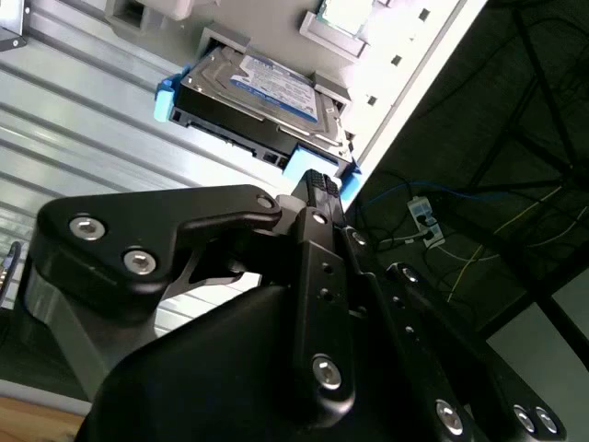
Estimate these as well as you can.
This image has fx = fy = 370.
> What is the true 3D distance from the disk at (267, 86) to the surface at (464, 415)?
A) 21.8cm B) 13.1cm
A
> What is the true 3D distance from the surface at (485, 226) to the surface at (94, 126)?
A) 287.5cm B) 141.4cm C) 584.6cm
B
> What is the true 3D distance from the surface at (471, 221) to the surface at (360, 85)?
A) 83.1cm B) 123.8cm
B
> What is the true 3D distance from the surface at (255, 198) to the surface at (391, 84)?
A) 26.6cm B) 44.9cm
A
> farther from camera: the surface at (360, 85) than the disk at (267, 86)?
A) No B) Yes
B
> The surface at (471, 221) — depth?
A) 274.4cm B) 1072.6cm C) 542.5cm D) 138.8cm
D
